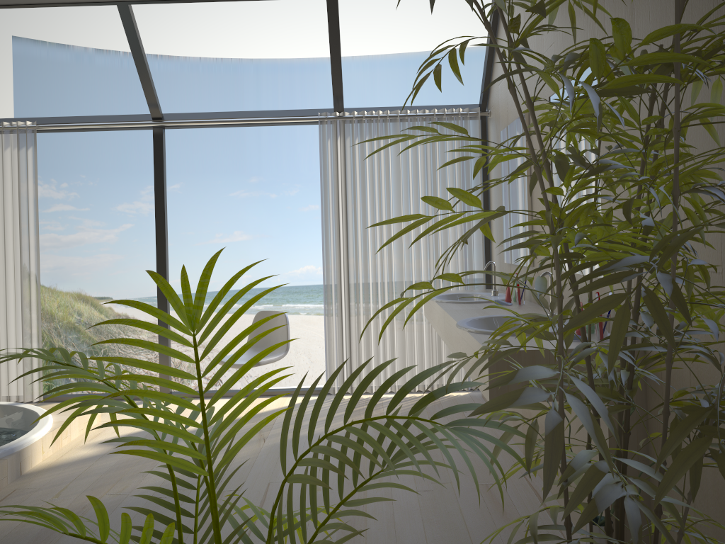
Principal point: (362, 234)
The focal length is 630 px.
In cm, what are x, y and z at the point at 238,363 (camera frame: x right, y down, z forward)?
(-81, 84, 409)

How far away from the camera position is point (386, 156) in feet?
15.2

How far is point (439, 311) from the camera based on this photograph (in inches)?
140

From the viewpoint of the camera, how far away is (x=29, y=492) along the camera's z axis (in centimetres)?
299

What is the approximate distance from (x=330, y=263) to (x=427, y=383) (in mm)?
1141

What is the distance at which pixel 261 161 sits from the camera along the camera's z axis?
14959 millimetres

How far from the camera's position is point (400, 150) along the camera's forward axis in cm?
462

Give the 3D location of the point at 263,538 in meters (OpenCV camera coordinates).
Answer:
(-0.18, 0.56, 1.16)

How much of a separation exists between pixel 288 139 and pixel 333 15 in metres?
11.0

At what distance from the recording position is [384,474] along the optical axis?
100 centimetres

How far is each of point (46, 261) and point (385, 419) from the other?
37.5 feet

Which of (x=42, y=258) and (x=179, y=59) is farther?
(x=179, y=59)

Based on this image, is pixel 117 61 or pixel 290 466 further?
pixel 117 61

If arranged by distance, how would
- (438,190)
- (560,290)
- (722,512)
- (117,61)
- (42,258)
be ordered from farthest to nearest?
(117,61), (42,258), (438,190), (722,512), (560,290)

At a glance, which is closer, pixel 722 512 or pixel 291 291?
pixel 722 512

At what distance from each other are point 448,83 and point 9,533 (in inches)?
529

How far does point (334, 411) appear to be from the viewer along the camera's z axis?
3.31 ft

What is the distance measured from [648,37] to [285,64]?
15.0 m

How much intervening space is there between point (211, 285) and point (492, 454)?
14.3m

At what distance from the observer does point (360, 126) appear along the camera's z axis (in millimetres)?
4643

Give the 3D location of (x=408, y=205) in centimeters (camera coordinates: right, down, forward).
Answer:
(33, -21, 460)

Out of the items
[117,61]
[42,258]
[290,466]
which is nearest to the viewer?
[290,466]

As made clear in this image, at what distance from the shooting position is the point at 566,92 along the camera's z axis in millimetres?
2879
